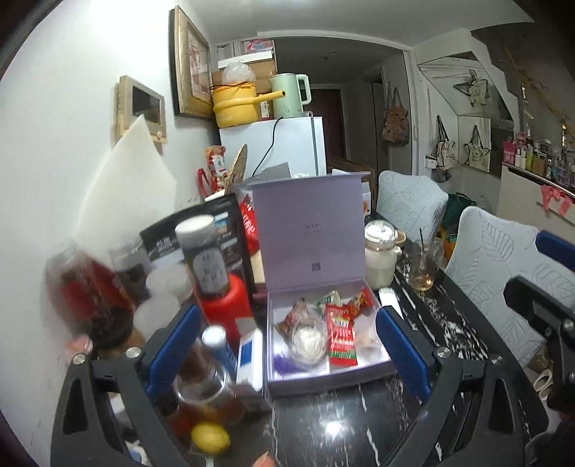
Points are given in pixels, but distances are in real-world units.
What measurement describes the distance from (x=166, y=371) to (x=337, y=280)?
0.439m

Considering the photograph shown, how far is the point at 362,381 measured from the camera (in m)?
0.306

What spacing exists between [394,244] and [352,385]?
0.316 meters

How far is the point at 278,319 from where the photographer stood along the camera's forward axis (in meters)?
0.466

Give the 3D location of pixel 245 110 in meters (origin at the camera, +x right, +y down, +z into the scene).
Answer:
(-0.192, -0.619, 0.884)

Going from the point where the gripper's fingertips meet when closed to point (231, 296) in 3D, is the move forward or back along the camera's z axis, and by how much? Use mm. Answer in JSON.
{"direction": "forward", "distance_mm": 201}

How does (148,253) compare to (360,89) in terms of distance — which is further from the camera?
(360,89)

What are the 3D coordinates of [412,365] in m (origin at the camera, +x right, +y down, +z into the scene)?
(0.048, 0.047, 0.065)

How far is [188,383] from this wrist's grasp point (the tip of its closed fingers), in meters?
0.205

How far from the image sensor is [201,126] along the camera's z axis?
89.3 centimetres

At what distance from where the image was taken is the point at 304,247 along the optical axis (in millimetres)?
453

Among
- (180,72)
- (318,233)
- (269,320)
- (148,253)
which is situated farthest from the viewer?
(180,72)

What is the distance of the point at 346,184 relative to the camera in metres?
0.422

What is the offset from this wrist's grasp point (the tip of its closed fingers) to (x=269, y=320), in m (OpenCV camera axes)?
(-0.033, 0.116, 0.278)

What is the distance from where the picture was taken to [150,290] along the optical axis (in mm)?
224

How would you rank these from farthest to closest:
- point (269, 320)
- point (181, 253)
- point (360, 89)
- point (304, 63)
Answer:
point (360, 89) → point (304, 63) → point (269, 320) → point (181, 253)

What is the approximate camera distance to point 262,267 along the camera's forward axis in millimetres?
529

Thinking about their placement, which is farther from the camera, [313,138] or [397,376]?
[313,138]

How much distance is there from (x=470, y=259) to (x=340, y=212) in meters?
0.419

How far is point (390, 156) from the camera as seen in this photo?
2.282m

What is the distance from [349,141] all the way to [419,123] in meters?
2.174

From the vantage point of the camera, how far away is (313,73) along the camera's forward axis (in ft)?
8.028

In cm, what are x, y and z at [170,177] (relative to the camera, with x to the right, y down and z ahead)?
(-32.2, -18.2, 53.5)

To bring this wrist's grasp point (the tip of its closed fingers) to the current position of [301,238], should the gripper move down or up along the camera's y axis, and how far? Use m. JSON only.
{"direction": "up", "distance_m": 0.043}

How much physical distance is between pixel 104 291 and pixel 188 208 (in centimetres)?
21.3

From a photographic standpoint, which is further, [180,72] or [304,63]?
[304,63]

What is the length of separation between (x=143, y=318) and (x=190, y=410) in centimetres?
16.6
